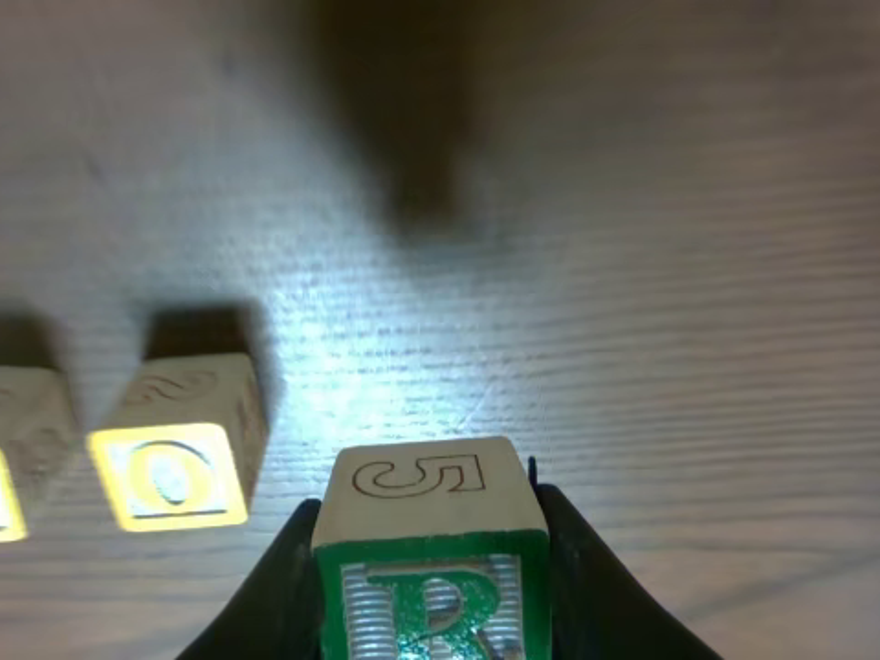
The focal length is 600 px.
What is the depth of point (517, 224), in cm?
14.3
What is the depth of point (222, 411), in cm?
13.3
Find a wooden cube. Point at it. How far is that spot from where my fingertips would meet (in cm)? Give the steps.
Where the fingertips would meet: pixel (412, 545), depth ≈ 9.5 cm
Wooden cube: pixel (429, 530), depth ≈ 7.8 cm
Ahead = object depth − fingertip depth = 7.8 − 9.5 = -1.7 cm
Right of the fingertips ≈ 0.2 cm
Down from the fingertips ≈ -0.8 cm
Distance = √(ahead² + right² + down²) = √((-1.7)² + 0.2² + (-0.8)²) = 1.9 cm
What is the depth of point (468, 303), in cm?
15.2
